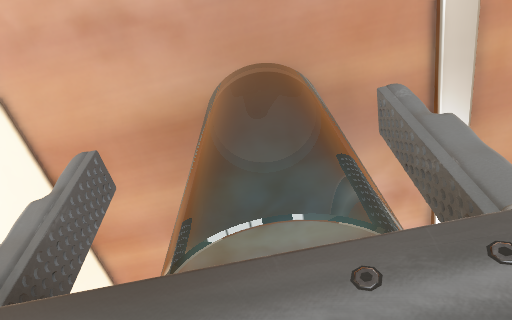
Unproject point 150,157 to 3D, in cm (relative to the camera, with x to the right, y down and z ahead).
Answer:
(-5.8, -0.1, 20.7)

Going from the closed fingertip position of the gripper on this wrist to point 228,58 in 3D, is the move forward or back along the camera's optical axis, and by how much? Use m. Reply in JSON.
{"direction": "forward", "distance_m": 0.029}

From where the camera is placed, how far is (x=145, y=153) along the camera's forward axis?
20.6 centimetres

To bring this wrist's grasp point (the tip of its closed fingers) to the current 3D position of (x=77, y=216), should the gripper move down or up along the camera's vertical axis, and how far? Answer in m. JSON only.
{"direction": "down", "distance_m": 0.027}

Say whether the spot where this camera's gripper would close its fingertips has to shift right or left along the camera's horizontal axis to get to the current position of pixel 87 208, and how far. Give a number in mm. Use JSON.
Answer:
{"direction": "left", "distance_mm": 53}

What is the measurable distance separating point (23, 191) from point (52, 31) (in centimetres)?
9.3

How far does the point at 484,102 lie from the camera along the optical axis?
199 millimetres

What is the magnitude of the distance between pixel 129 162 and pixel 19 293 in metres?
0.118

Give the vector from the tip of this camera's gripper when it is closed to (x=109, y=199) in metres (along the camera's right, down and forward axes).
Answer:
(-0.052, 0.024, 0.000)

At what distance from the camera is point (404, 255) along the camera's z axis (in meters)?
0.060

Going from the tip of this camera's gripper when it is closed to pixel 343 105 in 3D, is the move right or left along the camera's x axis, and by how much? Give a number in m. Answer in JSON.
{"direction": "right", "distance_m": 0.052}

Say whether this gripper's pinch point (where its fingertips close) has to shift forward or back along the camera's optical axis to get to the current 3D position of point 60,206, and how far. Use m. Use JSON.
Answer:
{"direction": "back", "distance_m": 0.032}

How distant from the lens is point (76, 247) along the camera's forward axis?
0.123 metres

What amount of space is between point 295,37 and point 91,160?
105mm

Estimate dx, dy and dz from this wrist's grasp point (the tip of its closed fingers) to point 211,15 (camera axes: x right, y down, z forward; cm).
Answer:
(-1.3, -5.7, 1.8)

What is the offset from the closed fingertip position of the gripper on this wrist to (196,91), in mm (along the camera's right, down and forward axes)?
(-23, -26, 36)

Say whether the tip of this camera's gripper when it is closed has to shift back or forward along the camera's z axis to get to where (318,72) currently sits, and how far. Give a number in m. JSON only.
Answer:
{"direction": "forward", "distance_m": 0.034}

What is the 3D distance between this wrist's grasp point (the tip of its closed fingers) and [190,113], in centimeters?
5.3

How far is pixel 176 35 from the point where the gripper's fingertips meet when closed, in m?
0.062

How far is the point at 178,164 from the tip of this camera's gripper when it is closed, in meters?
0.069
